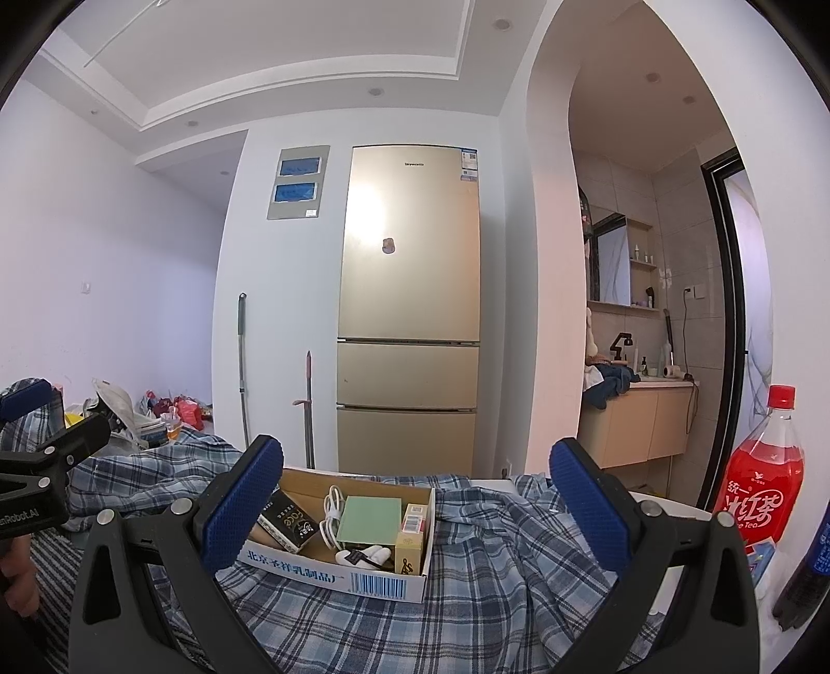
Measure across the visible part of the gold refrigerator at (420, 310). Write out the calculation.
True span ≈ 51.5 cm
Edges: (340, 308), (479, 312)
Span in pixels = √((479 − 340)² + (312 − 308)²) = 139 px
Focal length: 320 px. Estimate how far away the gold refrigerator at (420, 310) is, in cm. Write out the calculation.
Distance = focal length × true span ÷ span in pixels = 320 × 51.5 ÷ 139 = 118.6 cm
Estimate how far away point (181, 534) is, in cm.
5.1
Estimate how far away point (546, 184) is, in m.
1.22
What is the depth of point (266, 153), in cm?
164.6
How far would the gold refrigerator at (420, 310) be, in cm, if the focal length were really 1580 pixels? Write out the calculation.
Distance = focal length × true span ÷ span in pixels = 1580 × 51.5 ÷ 139 = 585.4 cm
